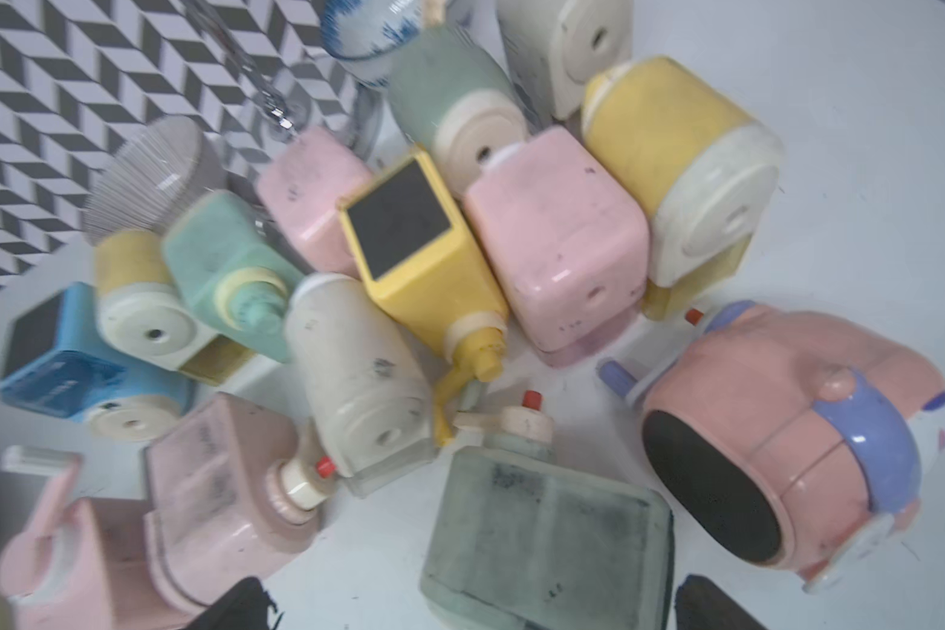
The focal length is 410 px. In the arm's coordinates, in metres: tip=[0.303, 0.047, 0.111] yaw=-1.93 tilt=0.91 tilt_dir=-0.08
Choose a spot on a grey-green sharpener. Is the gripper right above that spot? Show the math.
Grey-green sharpener: pixel (544, 556)
Spot straight below the gripper: (497, 576)
Gap right in the image ≈ 0.017 m
Gap up in the image ≈ 0.006 m
Image right, in the arm's axes = (cos(yaw), sin(yaw)) = (cos(-1.93), sin(-1.93)) = (-0.352, -0.936)
Image up, in the arm's axes = (-sin(yaw), cos(yaw)) = (0.936, -0.352)
Move = gap right × image right + gap up × image up = 0.017 × (-0.352, -0.936) + 0.006 × (0.936, -0.352) = (0.000, -0.018) m
New position = tip + move = (0.303, 0.047) + (0.000, -0.018) = (0.303, 0.029) m
Distance to move = √(0.000² + (-0.018)²) = 0.018 m
Lined up (within 0.02 m)? 0.018 < 0.02, so yes
